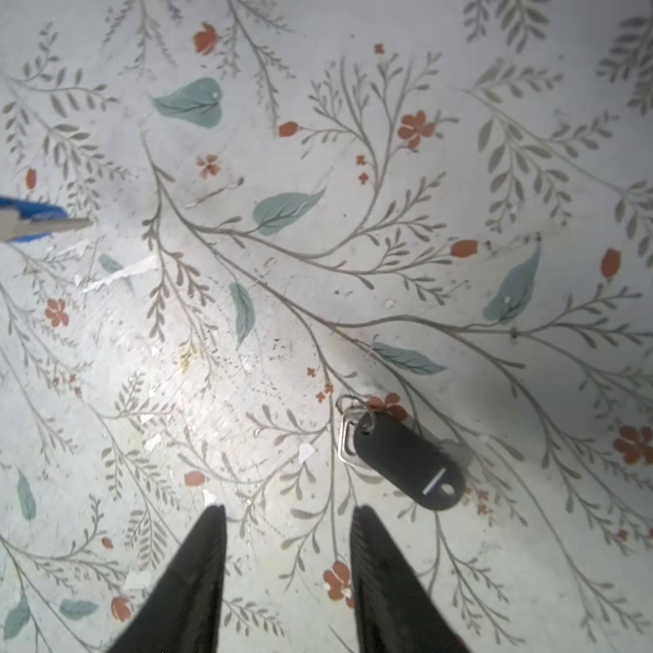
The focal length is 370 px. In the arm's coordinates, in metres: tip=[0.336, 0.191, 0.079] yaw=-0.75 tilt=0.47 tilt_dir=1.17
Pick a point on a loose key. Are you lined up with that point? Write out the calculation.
Loose key: pixel (347, 444)
Going straight down, the gripper lands at: (312, 437)
Error right in the picture ≈ 0.015 m
Error up in the picture ≈ -0.003 m
Picture right, in the arm's axes = (cos(yaw), sin(yaw)) = (cos(-0.75), sin(-0.75)) = (0.732, -0.682)
Picture up, in the arm's axes = (-sin(yaw), cos(yaw)) = (0.682, 0.732)
Move = error right · picture right + error up · picture up = 0.015 · (0.732, -0.682) + (-0.003) · (0.682, 0.732) = (0.009, -0.012) m
Target = tip + move = (0.336, 0.191) + (0.009, -0.012) = (0.345, 0.179) m
Distance to move = √(0.009² + (-0.012)²) = 0.015 m
Lined up (within 0.02 m)? 0.015 < 0.02, so yes
